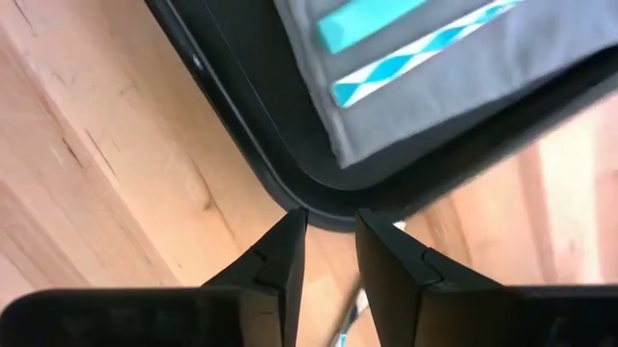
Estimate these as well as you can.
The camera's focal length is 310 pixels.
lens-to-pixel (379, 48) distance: 16.9 centimetres
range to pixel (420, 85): 18.0 centimetres
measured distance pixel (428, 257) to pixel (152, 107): 15.3 centimetres
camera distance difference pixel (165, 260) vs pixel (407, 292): 12.7 centimetres
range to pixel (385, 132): 18.3 centimetres
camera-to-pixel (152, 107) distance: 16.4 centimetres
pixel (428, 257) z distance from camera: 6.9 centimetres
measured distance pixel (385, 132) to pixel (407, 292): 13.1 centimetres
